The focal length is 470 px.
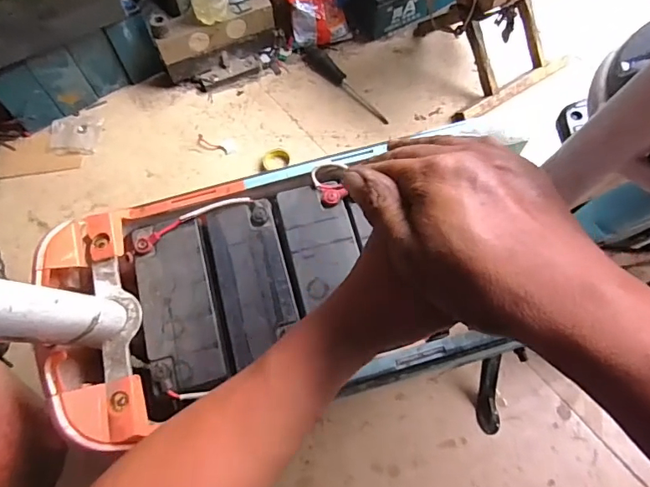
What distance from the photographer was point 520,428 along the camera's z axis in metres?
0.692

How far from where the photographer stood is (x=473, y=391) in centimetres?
69.9

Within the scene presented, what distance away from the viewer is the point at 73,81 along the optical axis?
91.7 cm

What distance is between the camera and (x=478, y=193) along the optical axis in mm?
227

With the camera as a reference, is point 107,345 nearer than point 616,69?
No

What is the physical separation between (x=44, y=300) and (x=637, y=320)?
0.373 metres

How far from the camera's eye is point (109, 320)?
424 millimetres

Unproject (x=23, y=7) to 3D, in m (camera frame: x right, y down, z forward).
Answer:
(-0.498, -0.391, 0.751)

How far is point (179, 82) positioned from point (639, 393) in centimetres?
99.4

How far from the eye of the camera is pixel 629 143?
1.131 ft

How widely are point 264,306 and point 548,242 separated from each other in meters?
0.308

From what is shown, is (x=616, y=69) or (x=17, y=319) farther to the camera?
(x=616, y=69)

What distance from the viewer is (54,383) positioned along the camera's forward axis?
41.1 cm

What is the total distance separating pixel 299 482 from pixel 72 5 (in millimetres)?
853

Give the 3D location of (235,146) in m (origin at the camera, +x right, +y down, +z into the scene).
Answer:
(-0.178, -0.194, 0.919)

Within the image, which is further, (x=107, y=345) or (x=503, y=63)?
(x=503, y=63)

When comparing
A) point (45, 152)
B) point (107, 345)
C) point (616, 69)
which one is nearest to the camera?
point (616, 69)

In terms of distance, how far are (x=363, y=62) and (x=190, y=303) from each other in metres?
0.744

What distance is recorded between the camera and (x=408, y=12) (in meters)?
1.035

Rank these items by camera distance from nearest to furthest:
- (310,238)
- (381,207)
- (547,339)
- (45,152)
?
(547,339), (381,207), (310,238), (45,152)

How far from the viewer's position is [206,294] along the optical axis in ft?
1.556

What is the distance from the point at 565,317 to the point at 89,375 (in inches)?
18.09

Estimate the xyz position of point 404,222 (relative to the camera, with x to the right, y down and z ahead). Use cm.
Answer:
(4.1, -1.1, 24.2)
